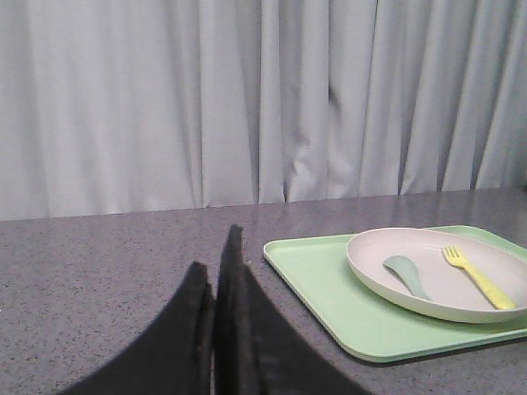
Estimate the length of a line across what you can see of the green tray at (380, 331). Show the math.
Physical span ≈ 25.6 cm
Edges: (264, 254), (465, 348)
Apparent span = √((465 - 264)² + (348 - 254)²) = 222 px
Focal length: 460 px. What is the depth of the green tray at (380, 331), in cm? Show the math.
Distance = focal length × physical span / apparent span = 460 × 25.6 / 222 = 53.0 cm
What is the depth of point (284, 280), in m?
0.575
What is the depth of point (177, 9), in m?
0.739
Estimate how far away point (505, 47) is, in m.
0.920
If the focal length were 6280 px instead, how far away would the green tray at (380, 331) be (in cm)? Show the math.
Distance = focal length × physical span / apparent span = 6280 × 25.6 / 222 = 724.2 cm
